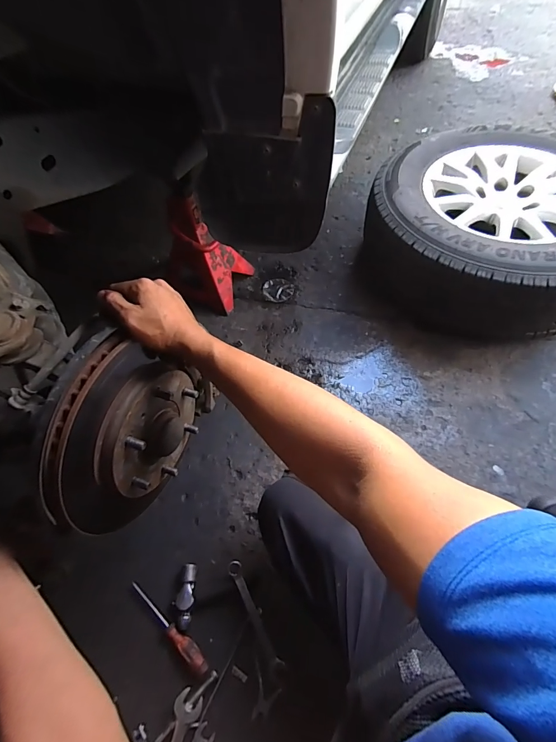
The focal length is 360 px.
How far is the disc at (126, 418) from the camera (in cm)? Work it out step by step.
Edge pixels: (157, 361), (56, 527)
True size ≈ 24.8 cm
Size in pixels = √((157 - 56)² + (527 - 361)²) = 194 px
Depth = focal length × true size / size in pixels = 360 × 24.8 / 194 = 46.0 cm
